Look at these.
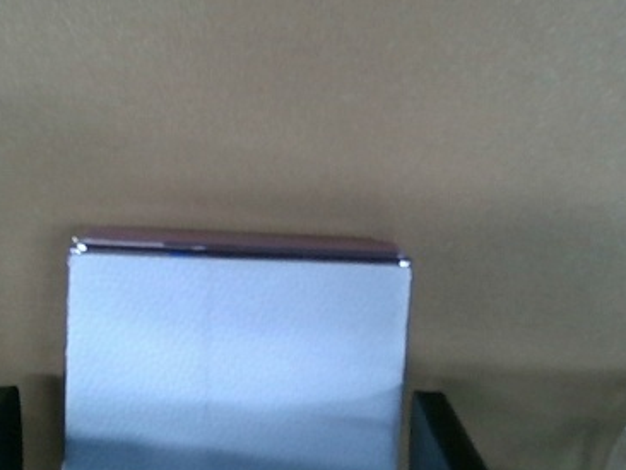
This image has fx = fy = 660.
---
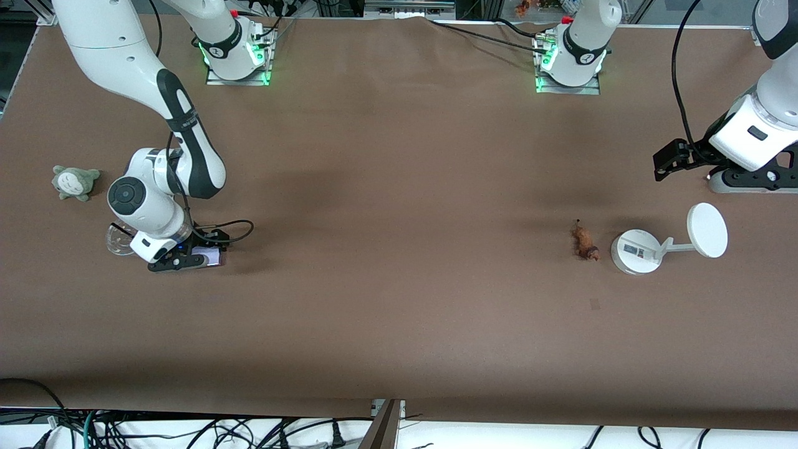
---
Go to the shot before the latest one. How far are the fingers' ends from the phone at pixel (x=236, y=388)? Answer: 2 cm
